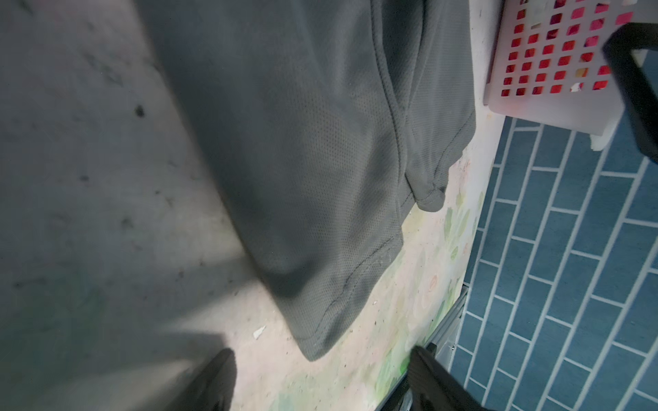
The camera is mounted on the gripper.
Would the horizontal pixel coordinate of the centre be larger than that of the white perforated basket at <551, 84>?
No.
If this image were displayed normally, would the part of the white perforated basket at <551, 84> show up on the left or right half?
Right.
